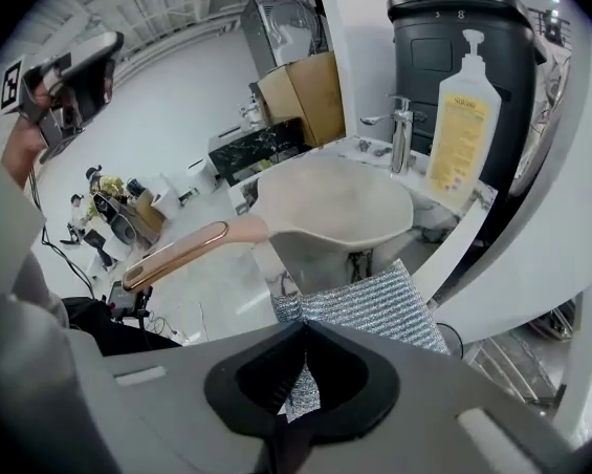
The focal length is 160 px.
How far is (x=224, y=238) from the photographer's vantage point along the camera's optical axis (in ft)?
0.665

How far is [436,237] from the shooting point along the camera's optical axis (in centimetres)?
28.0

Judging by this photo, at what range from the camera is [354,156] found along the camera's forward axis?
1.461 feet

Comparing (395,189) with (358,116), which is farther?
(358,116)

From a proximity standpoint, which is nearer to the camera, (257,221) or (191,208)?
(257,221)

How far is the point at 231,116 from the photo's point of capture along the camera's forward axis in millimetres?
2372

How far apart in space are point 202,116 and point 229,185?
2.545 metres

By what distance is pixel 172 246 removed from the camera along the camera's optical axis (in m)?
0.183

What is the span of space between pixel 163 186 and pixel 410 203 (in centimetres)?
346.8

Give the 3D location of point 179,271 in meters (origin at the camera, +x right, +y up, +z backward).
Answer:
(-1.277, -0.362, -1.514)

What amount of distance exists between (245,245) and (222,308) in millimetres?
613

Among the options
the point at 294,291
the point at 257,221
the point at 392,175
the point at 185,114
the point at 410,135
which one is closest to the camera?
the point at 294,291

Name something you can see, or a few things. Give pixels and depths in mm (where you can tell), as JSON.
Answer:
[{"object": "yellow soap bottle", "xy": [461, 127]}, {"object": "silver mesh scrubber", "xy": [362, 299]}, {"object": "pan", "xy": [333, 206]}, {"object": "tap", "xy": [399, 131], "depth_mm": 263}]

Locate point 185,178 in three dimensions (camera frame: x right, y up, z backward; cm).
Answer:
(-208.4, 110.1, -260.5)

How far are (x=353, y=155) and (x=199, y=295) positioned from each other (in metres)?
1.520

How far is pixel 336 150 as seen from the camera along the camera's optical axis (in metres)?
0.457

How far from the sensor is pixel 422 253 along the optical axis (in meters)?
0.303

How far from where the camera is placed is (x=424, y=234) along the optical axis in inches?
12.12
